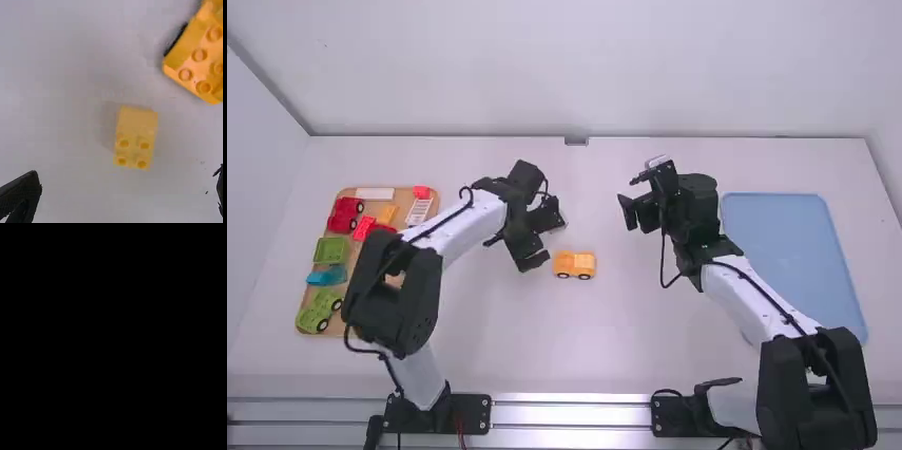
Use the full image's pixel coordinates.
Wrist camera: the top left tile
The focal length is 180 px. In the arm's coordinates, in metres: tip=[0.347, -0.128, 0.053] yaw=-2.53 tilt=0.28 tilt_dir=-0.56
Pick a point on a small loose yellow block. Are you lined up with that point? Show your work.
Small loose yellow block: pixel (136, 137)
Where the gripper would land: (136, 141)
Error right in the image ~ -0.001 m
Error up in the image ~ 0.003 m
Image right, in the arm's axes = (cos(yaw), sin(yaw)) = (cos(-2.53), sin(-2.53)) = (-0.819, -0.574)
Image up, in the arm's axes = (-sin(yaw), cos(yaw)) = (0.574, -0.819)
Move = error right * image right + error up * image up = -0.001 * (-0.819, -0.574) + 0.003 * (0.574, -0.819) = (0.003, -0.002) m
New position = tip + move = (0.347, -0.128) + (0.003, -0.002) = (0.350, -0.130) m
Distance to move = sqrt(0.003**2 + (-0.002)**2) = 0.004 m
Lined up (within 0.02 m)? 0.004 < 0.02, so yes
